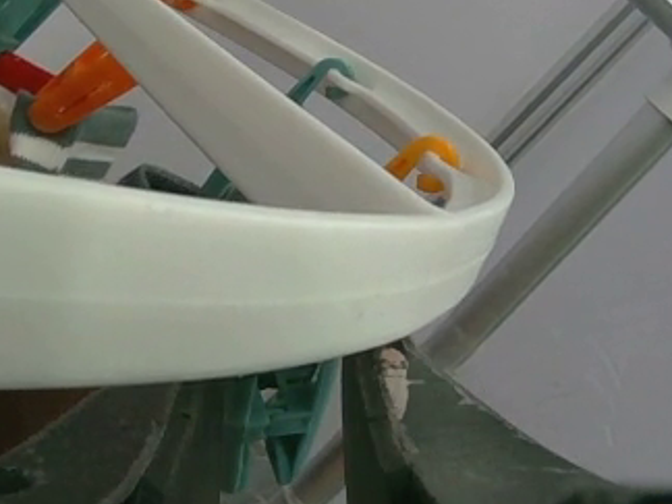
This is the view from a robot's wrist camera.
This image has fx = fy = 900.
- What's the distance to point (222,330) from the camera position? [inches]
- 4 inches from the camera.
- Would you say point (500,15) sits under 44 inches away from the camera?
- Yes
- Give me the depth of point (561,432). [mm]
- That's 796 millimetres.
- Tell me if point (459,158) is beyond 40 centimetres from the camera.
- No
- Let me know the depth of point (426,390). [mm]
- Estimated at 99 millimetres.
